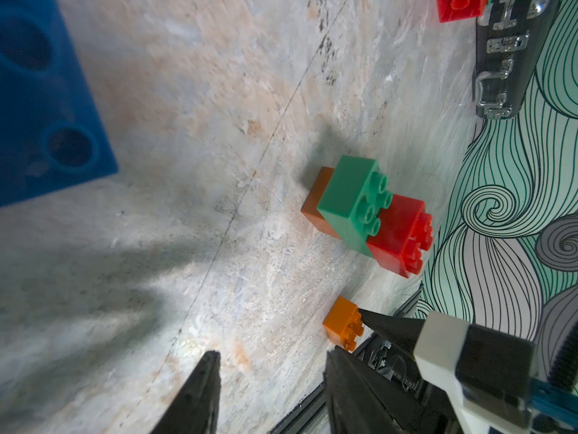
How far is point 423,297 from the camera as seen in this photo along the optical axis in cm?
71.2

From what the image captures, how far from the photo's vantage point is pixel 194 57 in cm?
8.0

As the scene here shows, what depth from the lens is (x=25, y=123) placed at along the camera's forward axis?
41 mm

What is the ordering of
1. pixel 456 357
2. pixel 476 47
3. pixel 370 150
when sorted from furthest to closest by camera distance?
pixel 476 47, pixel 370 150, pixel 456 357

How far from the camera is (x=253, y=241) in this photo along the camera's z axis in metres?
0.126

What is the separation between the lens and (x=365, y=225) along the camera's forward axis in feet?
0.430

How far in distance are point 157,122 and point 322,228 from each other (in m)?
0.114

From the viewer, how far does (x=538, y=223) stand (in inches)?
23.25

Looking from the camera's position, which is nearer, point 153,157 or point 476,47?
point 153,157

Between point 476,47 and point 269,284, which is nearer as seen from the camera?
point 269,284

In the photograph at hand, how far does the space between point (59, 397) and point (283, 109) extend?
5.28 inches

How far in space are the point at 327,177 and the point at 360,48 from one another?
7.6 centimetres

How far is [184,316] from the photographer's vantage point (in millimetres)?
104

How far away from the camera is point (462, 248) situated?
664 mm

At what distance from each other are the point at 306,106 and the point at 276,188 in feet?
0.143

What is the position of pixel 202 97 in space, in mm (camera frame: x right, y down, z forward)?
(-31, -40, 86)

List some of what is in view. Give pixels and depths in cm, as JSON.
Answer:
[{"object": "dark blue brick", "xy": [5, 113], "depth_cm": 3.9}, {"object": "oblong orange brick", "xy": [342, 323], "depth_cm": 22.3}]

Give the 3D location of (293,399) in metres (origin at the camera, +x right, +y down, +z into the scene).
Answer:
(0.004, 0.159, 0.224)
